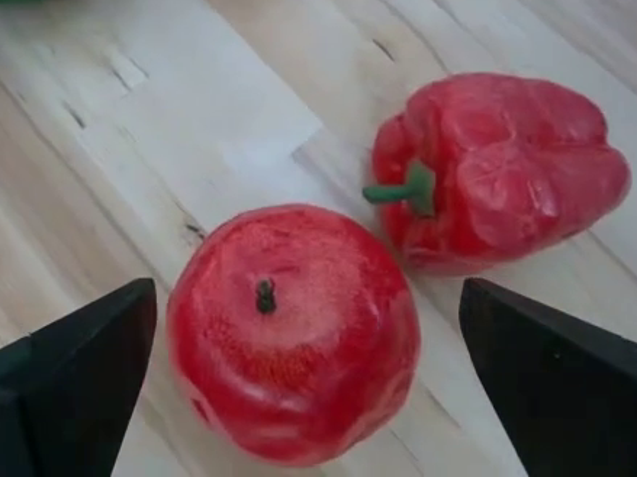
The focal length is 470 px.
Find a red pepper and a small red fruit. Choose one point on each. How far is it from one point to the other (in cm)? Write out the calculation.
Red pepper: at (501, 173), depth ≈ 13.5 cm
Small red fruit: at (295, 324), depth ≈ 11.6 cm
Gap across the image ≈ 7.2 cm
Depth gap = 13.5 - 11.6 = 1.9 cm
Total distance = √(gap across the image² + depth gap²) = √(7.2² + 1.9²) = 7.4 cm
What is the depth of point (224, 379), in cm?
11.8
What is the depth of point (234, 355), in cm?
11.8
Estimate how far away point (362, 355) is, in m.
0.12
